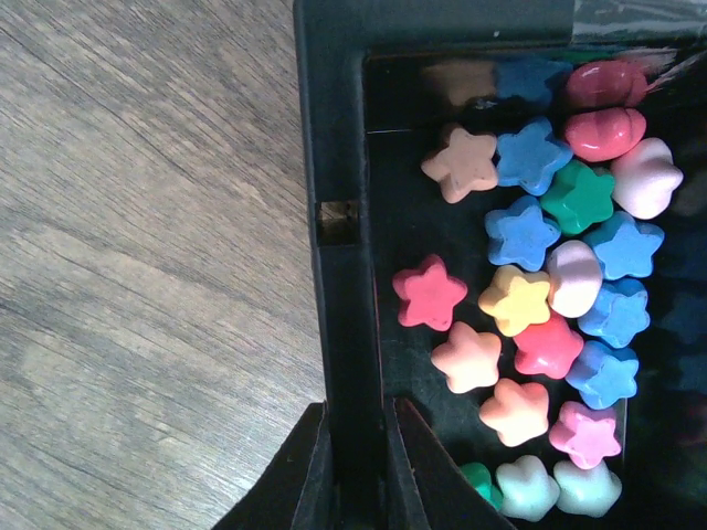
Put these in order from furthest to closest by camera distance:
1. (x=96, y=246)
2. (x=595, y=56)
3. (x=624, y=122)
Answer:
(x=96, y=246) > (x=624, y=122) > (x=595, y=56)

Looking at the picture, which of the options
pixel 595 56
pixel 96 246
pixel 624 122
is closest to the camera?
pixel 595 56

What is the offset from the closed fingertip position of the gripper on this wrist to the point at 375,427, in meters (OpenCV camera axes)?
(0.002, -0.007, -0.019)

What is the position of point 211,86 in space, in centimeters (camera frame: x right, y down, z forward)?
(-4.6, -5.8, 13.6)

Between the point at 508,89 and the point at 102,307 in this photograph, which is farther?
the point at 102,307

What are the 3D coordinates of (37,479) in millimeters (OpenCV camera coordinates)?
(-117, 77, 155)

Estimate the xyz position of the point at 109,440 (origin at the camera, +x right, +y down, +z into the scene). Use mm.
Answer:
(-89, 62, 154)

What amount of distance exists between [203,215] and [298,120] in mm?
44

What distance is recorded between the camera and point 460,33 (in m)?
0.065

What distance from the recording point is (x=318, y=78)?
2.55 inches

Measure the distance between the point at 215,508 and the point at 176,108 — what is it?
0.143 m

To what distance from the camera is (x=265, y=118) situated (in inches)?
5.46

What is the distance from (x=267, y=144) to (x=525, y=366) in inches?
4.42

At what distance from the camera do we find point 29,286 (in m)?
0.144

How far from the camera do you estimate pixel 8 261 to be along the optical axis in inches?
5.58

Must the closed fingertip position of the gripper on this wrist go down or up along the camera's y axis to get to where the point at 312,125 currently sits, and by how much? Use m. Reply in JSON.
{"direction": "up", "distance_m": 0.057}

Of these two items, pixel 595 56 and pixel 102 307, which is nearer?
pixel 595 56

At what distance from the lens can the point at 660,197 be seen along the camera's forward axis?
5.08 inches

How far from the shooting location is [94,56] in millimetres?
133

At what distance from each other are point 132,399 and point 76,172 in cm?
7.9

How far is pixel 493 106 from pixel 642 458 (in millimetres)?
134

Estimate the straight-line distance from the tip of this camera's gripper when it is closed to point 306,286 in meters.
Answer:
0.063

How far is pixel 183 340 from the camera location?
150 mm

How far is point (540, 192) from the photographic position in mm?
132

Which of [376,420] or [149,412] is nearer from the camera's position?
[376,420]

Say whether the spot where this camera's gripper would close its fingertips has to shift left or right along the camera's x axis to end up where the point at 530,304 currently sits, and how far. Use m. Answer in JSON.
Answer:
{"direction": "right", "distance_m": 0.055}

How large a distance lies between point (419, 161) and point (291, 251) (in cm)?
5.1
